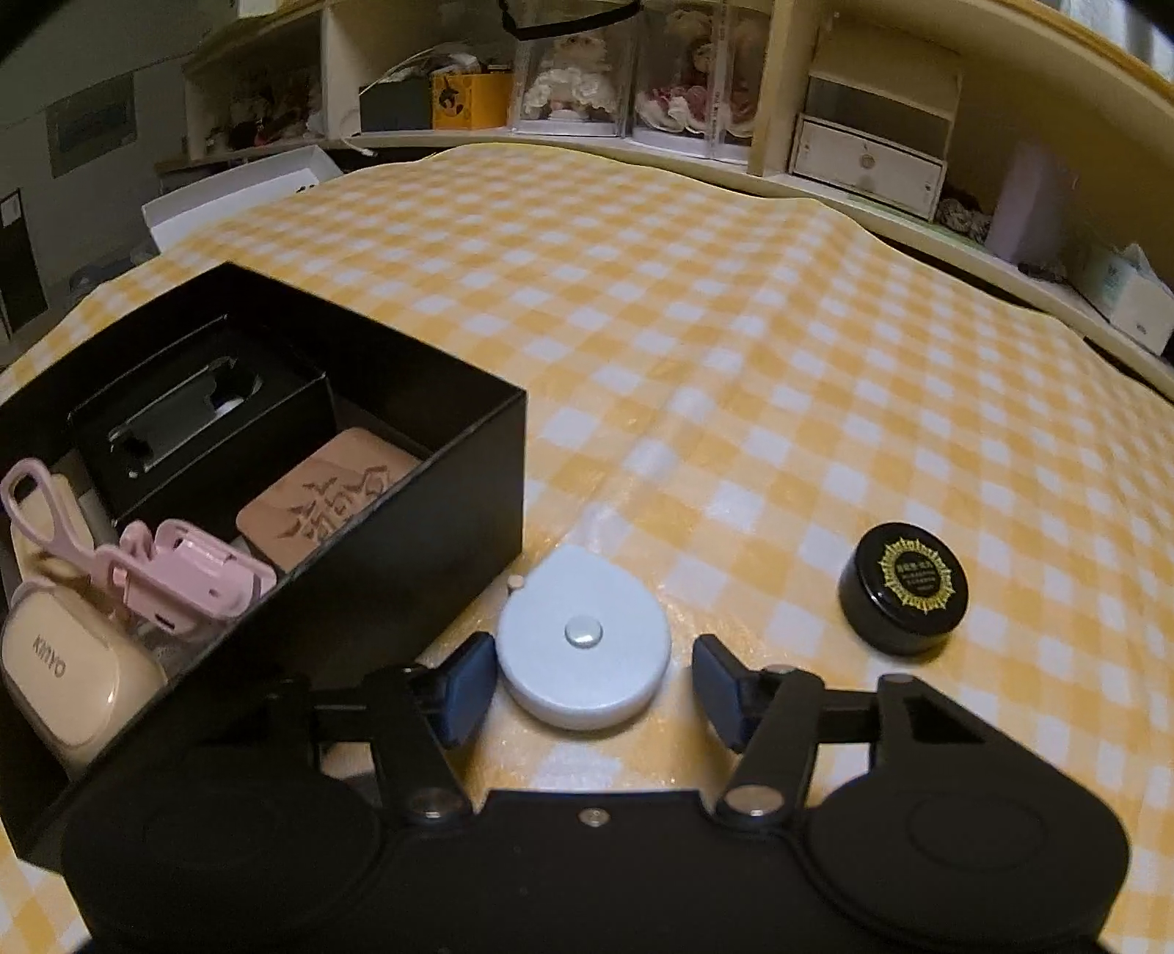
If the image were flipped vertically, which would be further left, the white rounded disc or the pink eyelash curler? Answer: the pink eyelash curler
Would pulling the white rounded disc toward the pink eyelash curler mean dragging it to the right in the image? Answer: no
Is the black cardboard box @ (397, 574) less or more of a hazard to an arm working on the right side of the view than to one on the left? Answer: less
